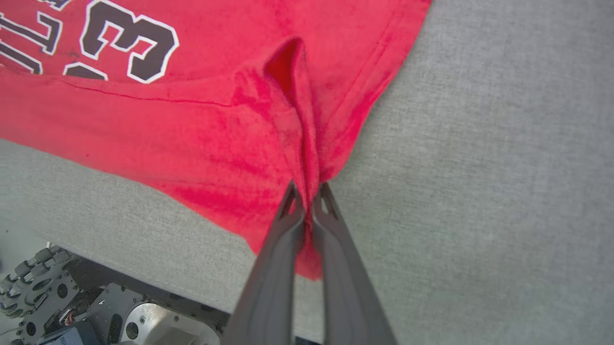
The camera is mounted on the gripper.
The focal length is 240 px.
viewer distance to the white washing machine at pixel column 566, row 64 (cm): no white washing machine in this image
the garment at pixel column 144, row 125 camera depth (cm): 15.1
